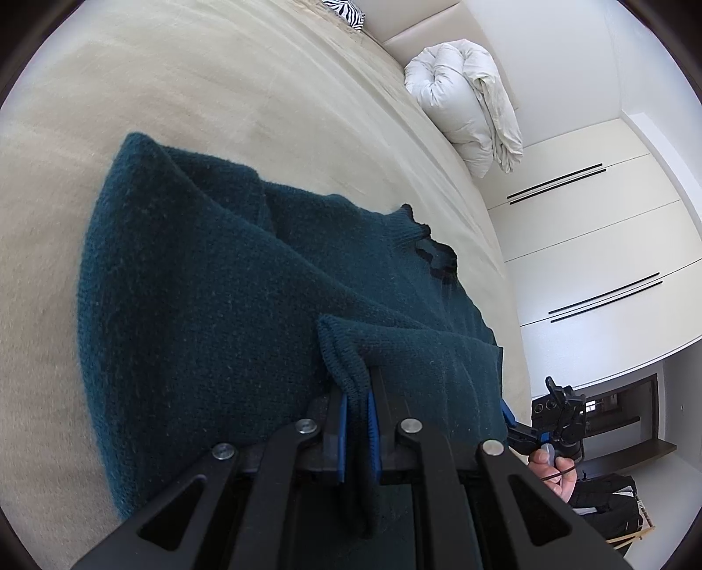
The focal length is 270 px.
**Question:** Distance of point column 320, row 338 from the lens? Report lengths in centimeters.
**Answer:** 10.8 cm.

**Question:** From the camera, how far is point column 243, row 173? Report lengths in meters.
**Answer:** 0.098 m.

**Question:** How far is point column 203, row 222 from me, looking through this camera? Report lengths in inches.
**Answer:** 2.9 in.

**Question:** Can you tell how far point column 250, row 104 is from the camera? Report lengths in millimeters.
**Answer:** 121 mm.

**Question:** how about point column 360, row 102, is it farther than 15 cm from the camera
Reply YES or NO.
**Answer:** YES.

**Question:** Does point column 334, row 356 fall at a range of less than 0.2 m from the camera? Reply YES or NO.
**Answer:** YES.

